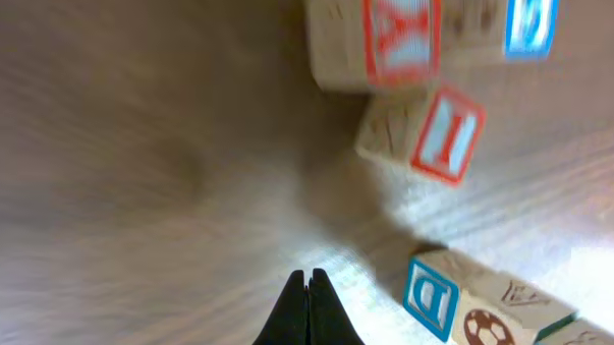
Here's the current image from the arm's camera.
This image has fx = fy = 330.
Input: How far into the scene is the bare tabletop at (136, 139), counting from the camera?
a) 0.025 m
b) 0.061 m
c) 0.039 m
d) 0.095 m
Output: d) 0.095 m
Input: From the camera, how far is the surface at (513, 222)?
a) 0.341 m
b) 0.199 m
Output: b) 0.199 m
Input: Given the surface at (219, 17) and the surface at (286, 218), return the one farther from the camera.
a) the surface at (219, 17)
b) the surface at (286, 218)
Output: b) the surface at (286, 218)
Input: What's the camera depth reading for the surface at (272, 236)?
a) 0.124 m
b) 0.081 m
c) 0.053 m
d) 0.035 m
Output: a) 0.124 m
